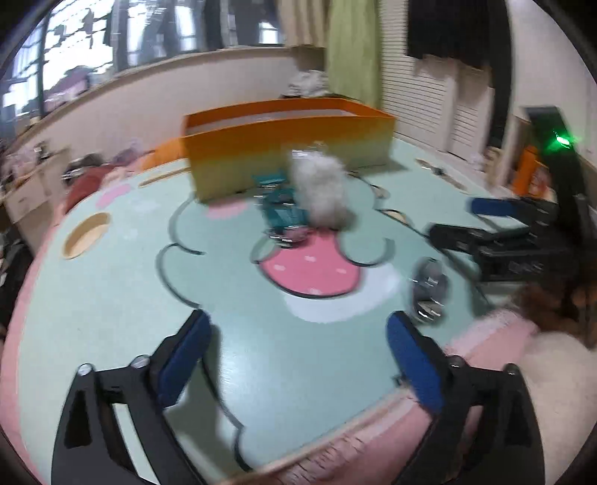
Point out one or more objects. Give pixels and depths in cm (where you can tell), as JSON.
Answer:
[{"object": "orange box", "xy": [287, 145], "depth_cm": 19.6}, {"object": "mint cartoon table", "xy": [112, 298], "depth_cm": 12.3}, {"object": "round cutout", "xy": [85, 234]}, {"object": "white fluffy ball", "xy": [321, 190], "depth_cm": 15.7}]

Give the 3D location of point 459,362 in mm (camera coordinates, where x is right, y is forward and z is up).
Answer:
(59, 61, -41)

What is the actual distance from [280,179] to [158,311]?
0.444 ft

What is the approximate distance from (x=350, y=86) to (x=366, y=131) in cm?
114.9

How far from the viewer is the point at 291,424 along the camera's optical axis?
0.080m

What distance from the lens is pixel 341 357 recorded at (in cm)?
10.5

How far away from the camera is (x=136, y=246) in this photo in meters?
0.161

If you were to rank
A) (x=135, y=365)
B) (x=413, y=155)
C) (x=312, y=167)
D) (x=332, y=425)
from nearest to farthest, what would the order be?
(x=135, y=365), (x=332, y=425), (x=312, y=167), (x=413, y=155)

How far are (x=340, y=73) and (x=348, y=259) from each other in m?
1.348

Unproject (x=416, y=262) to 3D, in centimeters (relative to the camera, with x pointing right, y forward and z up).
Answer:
(8.6, 15.0, -0.9)

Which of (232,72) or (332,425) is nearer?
(332,425)

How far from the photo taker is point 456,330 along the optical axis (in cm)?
10.9

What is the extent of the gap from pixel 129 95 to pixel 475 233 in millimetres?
1611

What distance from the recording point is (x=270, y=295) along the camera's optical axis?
0.433ft

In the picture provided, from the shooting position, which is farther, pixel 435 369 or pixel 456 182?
pixel 456 182

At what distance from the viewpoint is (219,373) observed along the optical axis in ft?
0.319

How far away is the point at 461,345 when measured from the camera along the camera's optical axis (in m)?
0.101

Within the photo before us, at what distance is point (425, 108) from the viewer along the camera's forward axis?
81.7 cm
